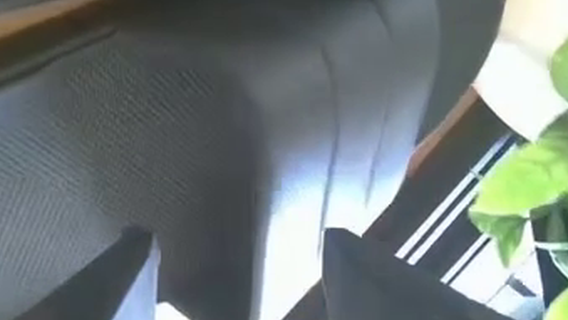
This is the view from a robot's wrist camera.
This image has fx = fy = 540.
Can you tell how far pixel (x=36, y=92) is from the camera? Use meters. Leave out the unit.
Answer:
0.126
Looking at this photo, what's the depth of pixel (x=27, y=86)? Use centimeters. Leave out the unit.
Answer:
12.4
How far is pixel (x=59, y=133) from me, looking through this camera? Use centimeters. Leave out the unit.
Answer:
13.4
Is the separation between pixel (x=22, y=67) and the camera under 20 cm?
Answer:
yes
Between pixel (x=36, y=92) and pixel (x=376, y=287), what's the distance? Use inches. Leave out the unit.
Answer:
3.7
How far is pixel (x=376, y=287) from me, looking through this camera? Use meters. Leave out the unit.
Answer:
0.079
